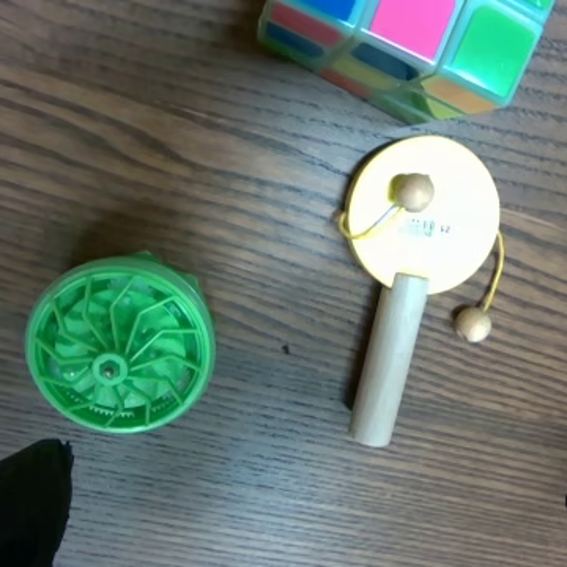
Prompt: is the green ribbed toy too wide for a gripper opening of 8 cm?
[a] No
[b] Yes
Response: a

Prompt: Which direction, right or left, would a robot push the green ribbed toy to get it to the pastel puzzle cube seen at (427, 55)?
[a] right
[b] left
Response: a

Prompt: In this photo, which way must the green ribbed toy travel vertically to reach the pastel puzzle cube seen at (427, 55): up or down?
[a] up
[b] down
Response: a

